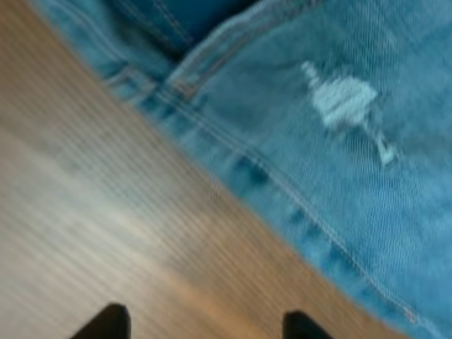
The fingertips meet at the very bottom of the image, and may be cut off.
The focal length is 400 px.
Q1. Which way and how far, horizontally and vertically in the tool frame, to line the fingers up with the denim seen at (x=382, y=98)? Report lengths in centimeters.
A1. 6.2 cm to the right; 3.7 cm up

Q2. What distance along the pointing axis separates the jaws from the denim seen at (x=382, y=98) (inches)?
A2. 2.7 in

